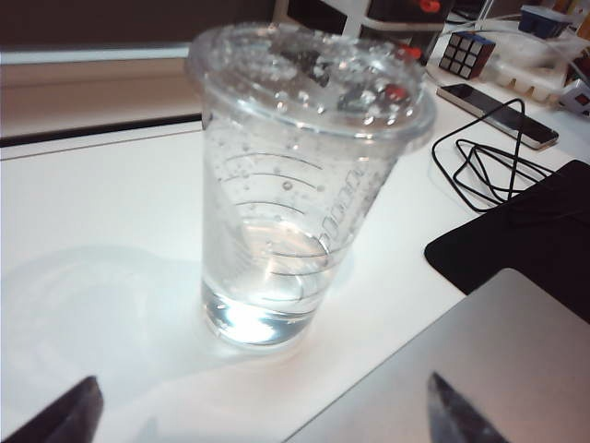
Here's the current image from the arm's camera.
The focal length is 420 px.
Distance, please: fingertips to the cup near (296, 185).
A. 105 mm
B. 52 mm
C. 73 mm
C. 73 mm
